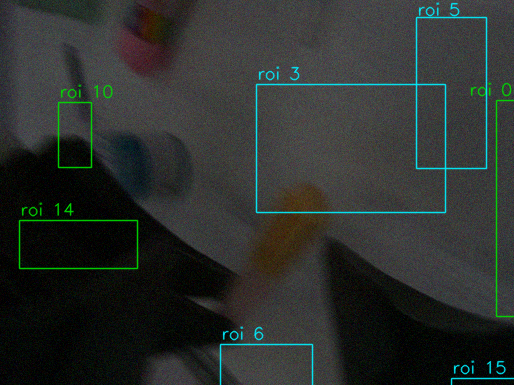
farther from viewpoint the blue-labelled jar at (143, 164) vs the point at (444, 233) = blue-labelled jar at (143, 164)
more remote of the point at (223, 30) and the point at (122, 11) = point at (122, 11)
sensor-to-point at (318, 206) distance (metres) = 0.143
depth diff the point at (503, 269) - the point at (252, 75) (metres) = -0.105
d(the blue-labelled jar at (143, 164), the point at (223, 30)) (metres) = 0.128
